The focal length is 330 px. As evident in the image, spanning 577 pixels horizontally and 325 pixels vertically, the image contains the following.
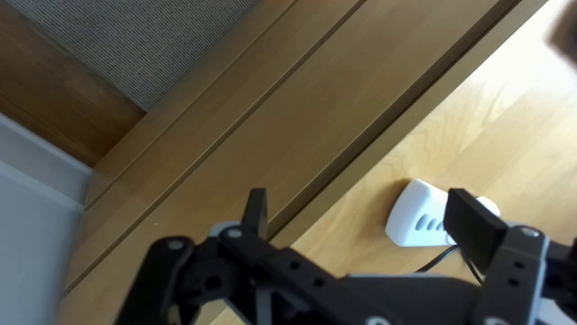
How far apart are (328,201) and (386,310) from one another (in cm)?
20.6

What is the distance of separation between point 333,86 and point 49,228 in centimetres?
61.1

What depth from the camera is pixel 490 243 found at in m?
0.125

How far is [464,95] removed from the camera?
0.902 ft

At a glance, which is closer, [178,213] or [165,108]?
[178,213]

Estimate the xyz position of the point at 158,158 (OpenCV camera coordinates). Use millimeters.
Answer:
(-239, -9, 600)

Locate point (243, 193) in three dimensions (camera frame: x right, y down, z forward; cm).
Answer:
(-5.3, 3.4, 36.7)

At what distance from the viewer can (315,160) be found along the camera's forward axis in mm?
328

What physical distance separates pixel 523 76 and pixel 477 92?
53 mm

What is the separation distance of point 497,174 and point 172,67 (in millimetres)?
794

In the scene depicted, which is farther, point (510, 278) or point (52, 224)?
point (52, 224)

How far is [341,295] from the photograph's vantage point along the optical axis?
77 millimetres

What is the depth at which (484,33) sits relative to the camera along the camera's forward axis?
291 mm

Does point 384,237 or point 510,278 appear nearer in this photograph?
point 510,278

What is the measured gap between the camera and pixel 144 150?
68.1cm

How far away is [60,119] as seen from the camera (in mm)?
830

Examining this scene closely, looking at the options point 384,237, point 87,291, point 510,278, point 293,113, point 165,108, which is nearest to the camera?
point 510,278

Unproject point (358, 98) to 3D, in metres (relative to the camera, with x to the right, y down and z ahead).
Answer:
(0.070, -0.068, 0.346)

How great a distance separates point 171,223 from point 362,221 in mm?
252

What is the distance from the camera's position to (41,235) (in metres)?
0.608

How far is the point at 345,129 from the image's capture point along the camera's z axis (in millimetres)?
328

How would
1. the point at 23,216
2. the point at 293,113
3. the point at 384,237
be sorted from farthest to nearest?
the point at 23,216
the point at 293,113
the point at 384,237

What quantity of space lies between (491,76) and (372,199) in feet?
0.469
